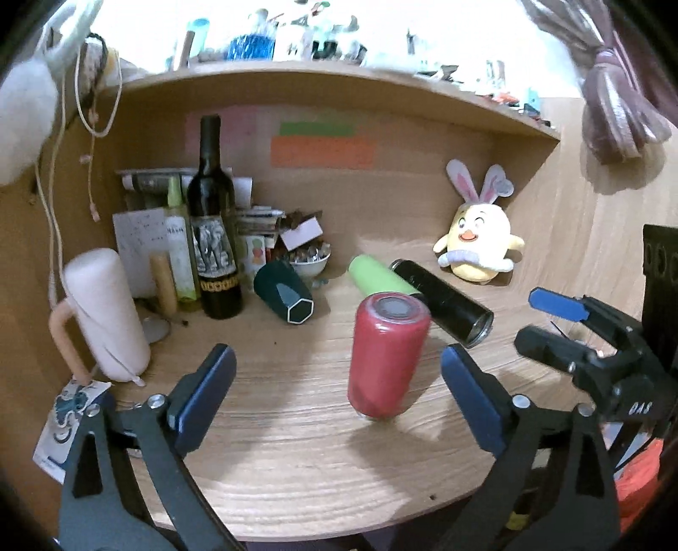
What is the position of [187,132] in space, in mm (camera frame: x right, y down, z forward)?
(-300, -282, 396)

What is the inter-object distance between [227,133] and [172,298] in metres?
0.322

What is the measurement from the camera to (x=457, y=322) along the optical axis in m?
0.334

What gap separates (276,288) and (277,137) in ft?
0.978

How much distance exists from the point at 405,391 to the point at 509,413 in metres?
0.164

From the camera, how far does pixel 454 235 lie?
534mm

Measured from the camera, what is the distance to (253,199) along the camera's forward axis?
491 mm

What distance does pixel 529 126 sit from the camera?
12.11 inches

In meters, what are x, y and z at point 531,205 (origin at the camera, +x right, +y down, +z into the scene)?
(0.416, -0.148, 0.435)

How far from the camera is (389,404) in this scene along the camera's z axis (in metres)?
0.210

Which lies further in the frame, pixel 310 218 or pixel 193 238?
pixel 310 218

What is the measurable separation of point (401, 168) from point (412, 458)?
0.523m

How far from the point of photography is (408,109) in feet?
1.347

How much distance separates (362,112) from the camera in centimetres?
45.1

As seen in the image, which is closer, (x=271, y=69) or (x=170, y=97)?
(x=271, y=69)

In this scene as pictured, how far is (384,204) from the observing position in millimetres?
551

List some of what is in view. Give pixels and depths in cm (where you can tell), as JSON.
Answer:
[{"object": "small bowl", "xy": [312, 259], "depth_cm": 46.5}, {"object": "dark teal cup", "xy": [285, 299], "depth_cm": 35.6}, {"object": "pink mug", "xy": [104, 314]}, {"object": "red cup", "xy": [387, 354], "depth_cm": 18.3}, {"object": "wine bottle", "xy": [212, 237], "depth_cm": 31.3}, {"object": "green cup", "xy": [379, 278], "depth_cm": 40.4}]

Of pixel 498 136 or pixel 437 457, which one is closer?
pixel 437 457
